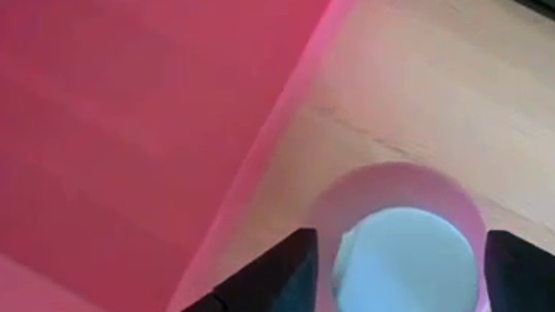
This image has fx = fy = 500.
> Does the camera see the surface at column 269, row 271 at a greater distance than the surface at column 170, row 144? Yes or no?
No.
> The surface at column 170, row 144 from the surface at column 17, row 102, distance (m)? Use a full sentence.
The actual distance between the surface at column 170, row 144 and the surface at column 17, row 102 is close to 0.083 m.
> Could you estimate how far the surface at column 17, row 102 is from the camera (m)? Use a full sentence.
The distance between the camera and the surface at column 17, row 102 comes out to 0.284 m.
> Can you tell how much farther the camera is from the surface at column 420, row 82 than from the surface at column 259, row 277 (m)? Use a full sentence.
With the surface at column 259, row 277 set to zero depth, the surface at column 420, row 82 sits at 0.170 m.
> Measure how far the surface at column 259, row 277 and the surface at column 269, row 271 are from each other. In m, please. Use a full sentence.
From the surface at column 259, row 277 to the surface at column 269, row 271 it is 0.003 m.
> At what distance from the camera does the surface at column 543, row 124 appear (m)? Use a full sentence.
Measured from the camera, the surface at column 543, row 124 is 0.239 m away.
